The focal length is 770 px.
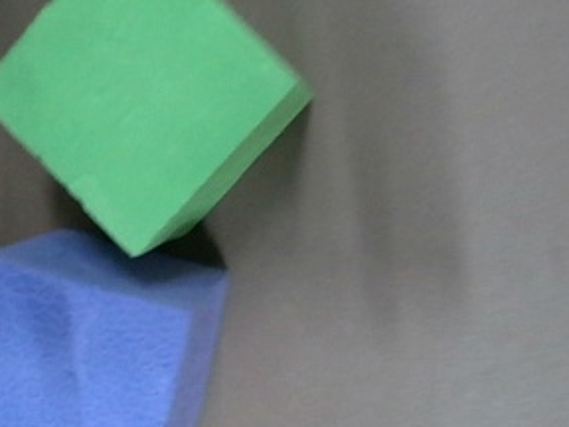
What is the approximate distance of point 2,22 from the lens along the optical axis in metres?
0.252

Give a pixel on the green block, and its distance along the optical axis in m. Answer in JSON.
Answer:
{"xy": [145, 99], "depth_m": 0.187}

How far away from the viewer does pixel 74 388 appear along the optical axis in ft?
0.645

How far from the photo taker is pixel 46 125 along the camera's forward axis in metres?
0.191

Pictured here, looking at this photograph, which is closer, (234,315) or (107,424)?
(107,424)

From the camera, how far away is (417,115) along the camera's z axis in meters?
0.241

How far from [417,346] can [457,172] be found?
0.058 m

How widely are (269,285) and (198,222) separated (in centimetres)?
3.1

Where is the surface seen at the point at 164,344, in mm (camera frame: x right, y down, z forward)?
(-30, 33, 193)

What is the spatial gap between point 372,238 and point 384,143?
0.030 metres

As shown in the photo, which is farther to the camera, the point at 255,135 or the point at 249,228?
the point at 249,228

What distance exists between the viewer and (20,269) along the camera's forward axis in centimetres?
19.6

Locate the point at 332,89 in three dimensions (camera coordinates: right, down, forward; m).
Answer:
(0.016, -0.039, 0.243)

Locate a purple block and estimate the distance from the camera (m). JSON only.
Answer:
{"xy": [91, 378], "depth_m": 0.196}

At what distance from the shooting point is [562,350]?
0.241m

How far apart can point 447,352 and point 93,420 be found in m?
0.113

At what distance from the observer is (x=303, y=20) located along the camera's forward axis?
0.243 metres

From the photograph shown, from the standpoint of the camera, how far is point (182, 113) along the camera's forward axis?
0.187 m
